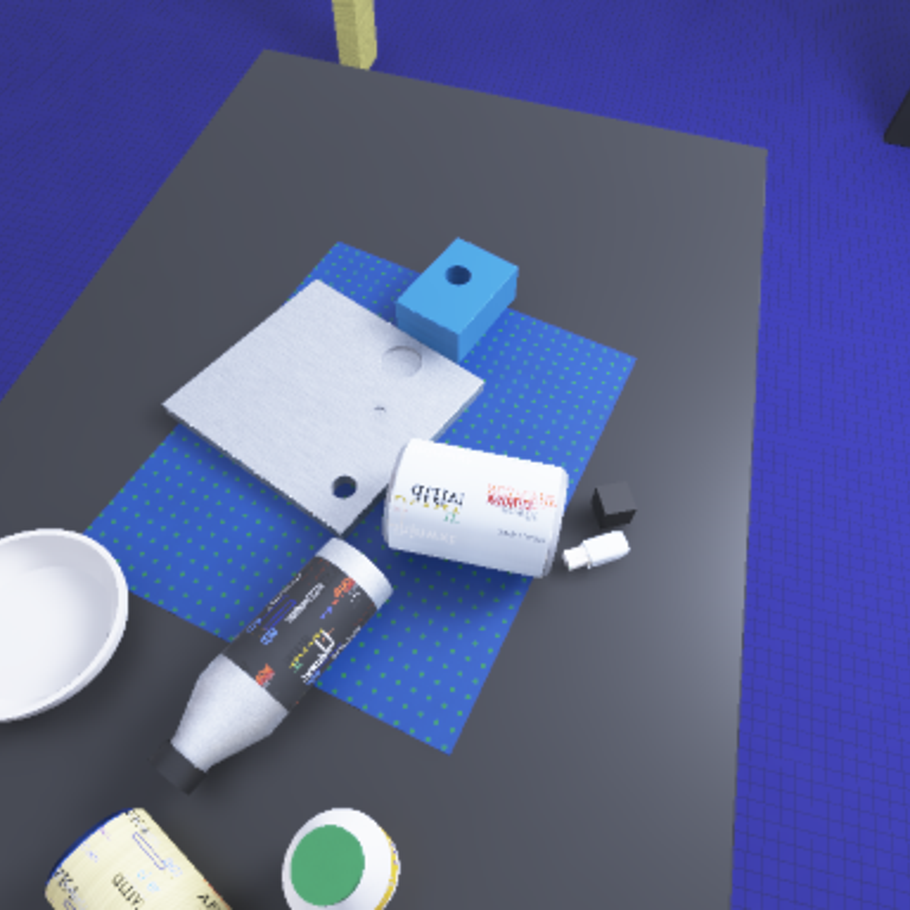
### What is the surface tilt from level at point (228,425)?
0°

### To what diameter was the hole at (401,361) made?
34 millimeters

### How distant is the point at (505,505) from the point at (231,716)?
193 millimeters

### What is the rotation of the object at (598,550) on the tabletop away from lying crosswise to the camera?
18°

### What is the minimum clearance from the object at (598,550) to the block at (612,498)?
8 millimeters

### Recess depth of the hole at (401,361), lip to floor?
5 millimeters

